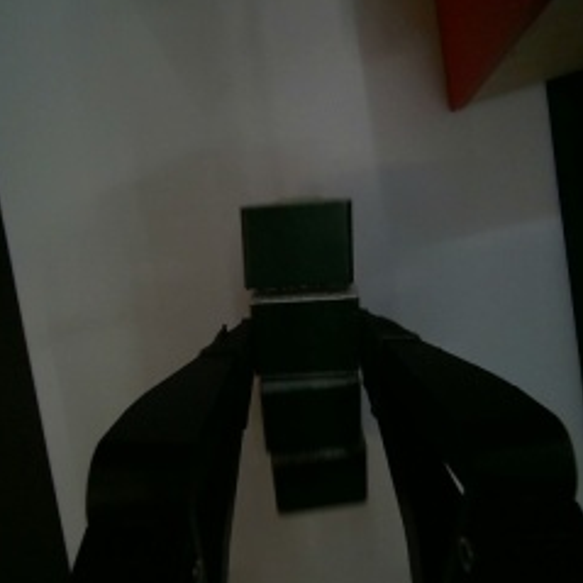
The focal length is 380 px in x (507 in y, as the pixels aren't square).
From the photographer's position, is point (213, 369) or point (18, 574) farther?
point (18, 574)

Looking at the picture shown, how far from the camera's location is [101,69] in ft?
0.65

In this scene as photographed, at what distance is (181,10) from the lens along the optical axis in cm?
19.1

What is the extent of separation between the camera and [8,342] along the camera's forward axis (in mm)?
212

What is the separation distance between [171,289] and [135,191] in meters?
0.04

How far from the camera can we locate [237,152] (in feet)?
0.63

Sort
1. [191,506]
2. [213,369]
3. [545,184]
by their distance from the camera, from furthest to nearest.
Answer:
[545,184], [213,369], [191,506]

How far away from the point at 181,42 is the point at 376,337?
0.15 metres

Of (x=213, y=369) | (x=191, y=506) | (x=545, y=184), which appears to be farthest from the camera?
(x=545, y=184)

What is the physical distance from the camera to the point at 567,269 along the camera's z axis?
0.578 ft

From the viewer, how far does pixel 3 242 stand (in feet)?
0.69

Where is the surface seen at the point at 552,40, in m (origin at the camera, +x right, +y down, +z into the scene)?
(0.084, -0.061, 0.122)

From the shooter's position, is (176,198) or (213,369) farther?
(176,198)

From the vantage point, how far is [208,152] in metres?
0.19

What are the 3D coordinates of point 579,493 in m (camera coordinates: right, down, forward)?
(0.138, 0.073, 0.183)

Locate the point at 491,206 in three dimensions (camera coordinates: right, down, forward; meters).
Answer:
(0.094, -0.030, 0.179)

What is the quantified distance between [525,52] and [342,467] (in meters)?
0.12

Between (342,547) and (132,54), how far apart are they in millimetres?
222

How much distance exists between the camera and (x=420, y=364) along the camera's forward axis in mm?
99

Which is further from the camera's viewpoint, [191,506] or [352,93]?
[352,93]

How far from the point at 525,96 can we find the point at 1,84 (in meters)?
0.27

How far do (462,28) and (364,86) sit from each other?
0.05 m

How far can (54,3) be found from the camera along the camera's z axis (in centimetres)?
19.9
